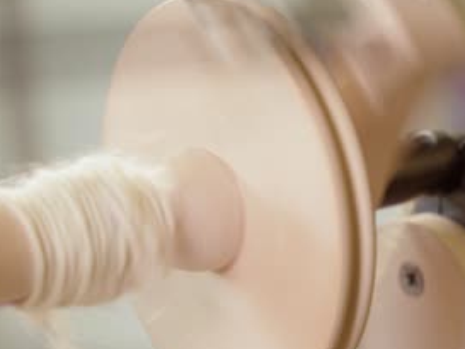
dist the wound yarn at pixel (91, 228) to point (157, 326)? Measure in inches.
2.9 inches
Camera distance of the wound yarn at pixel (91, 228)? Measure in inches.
19.0 inches
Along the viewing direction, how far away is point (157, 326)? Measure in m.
0.549 metres
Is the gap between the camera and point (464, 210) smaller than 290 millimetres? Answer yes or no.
No
